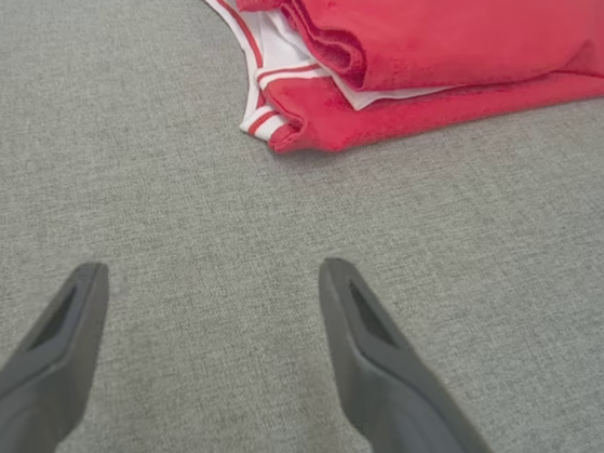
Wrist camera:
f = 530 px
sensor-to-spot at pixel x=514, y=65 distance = 22.9 cm.
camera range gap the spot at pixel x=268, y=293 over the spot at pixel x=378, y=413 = 8.9 cm.
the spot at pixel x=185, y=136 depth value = 21.5 cm.
